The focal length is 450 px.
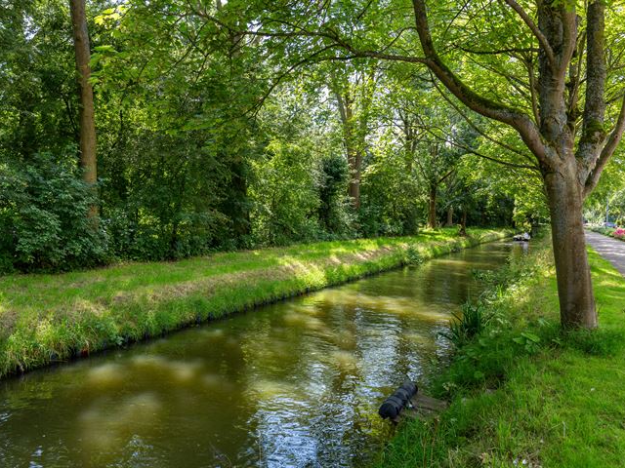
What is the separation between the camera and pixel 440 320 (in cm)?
1275

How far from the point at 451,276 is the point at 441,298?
18.8 feet

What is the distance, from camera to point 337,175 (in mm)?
29297

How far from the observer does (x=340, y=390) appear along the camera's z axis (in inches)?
308

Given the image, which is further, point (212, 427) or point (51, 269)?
point (51, 269)

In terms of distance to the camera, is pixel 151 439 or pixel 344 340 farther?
pixel 344 340

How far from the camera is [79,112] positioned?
1527 centimetres

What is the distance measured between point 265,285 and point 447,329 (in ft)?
19.2

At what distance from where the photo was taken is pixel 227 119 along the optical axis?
6456 millimetres

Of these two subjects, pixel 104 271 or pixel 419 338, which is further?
pixel 104 271

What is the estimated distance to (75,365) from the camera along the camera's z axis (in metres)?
8.66

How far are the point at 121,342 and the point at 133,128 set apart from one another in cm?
1173

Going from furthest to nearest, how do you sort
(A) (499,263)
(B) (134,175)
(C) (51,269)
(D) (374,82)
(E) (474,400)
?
(A) (499,263)
(B) (134,175)
(C) (51,269)
(D) (374,82)
(E) (474,400)

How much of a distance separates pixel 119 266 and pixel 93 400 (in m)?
8.07

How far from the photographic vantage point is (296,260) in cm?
1854

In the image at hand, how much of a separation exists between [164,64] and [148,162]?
11976 millimetres

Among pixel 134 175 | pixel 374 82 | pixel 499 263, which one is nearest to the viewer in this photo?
pixel 374 82

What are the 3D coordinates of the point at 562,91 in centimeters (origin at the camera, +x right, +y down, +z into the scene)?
(366, -209, 667)

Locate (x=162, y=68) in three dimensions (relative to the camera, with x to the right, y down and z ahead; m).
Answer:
(-2.03, -2.24, 6.04)

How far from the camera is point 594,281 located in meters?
12.8

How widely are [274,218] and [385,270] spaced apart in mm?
6302

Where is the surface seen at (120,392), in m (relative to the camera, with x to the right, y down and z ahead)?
(-3.23, 2.67, 7.50)

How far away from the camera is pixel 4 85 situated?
13596 millimetres
